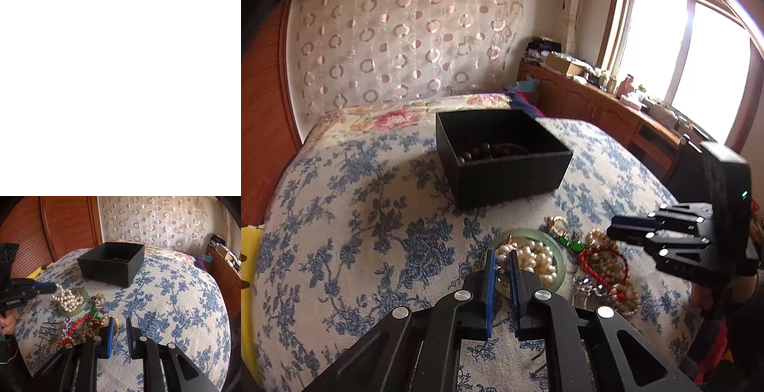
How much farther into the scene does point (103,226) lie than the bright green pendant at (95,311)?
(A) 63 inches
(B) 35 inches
A

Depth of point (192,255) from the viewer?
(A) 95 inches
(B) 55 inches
B

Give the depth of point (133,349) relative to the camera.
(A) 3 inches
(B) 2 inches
A

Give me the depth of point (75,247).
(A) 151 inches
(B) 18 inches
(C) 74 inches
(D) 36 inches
D

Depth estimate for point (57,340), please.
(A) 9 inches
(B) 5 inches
B

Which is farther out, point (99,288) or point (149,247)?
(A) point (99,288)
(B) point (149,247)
B

